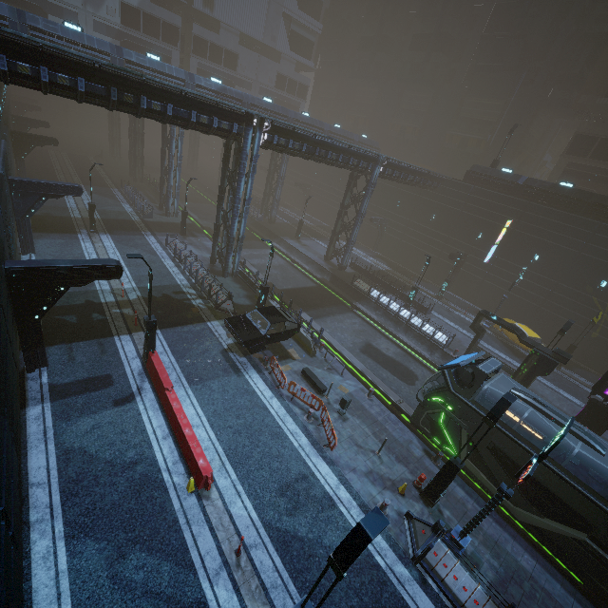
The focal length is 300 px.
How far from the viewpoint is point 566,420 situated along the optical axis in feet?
39.3

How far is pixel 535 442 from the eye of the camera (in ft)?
43.6

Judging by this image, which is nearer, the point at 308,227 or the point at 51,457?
the point at 51,457

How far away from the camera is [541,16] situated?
37375 mm

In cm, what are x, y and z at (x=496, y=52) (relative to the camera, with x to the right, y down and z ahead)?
(2622, -3425, 4144)

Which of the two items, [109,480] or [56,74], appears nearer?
[109,480]

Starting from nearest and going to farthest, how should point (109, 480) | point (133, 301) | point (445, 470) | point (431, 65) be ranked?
point (109, 480) → point (445, 470) → point (133, 301) → point (431, 65)

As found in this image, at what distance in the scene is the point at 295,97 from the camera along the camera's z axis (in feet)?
202

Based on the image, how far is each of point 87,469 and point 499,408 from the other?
46.3 feet

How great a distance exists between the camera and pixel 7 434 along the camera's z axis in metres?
7.01

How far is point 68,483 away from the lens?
982cm

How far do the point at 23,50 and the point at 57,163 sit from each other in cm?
3720

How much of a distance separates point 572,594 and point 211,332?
1905 cm

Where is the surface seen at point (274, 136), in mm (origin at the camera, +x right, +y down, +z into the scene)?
(-2098, -11755, 21312)

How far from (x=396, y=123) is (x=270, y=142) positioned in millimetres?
44445

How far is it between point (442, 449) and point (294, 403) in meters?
7.71

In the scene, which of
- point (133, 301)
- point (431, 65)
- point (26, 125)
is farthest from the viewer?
point (431, 65)

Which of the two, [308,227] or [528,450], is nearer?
[528,450]

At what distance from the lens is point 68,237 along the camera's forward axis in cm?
2411

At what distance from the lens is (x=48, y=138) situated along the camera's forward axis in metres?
31.1

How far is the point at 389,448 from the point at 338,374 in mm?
4989

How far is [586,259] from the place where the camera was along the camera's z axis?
91.7ft

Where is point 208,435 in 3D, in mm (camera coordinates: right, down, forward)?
(-3938, 5427, 12539)
